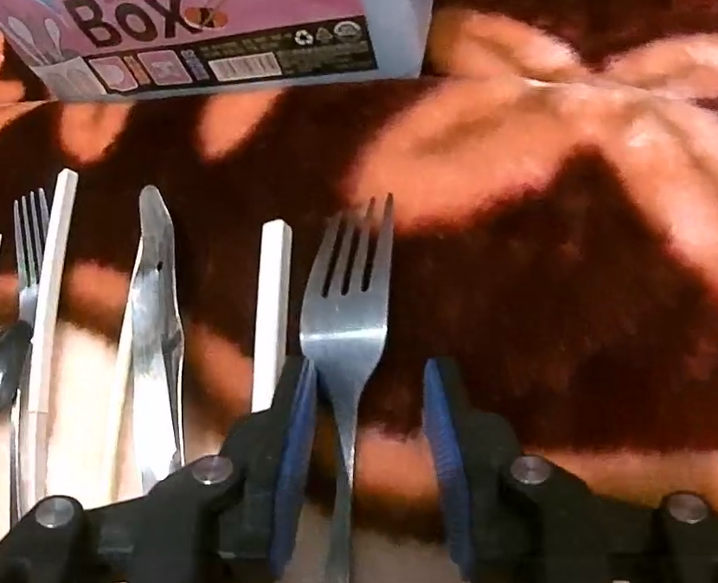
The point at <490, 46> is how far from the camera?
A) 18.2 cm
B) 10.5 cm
A) 18.2 cm
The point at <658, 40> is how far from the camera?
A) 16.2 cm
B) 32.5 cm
A) 16.2 cm
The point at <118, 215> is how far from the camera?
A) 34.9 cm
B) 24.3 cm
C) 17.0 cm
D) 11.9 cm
C) 17.0 cm
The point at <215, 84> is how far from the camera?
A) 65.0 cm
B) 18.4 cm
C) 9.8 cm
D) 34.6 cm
B) 18.4 cm
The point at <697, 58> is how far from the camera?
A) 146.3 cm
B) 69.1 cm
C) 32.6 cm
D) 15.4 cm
D) 15.4 cm
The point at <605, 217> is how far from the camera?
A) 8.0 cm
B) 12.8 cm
B) 12.8 cm
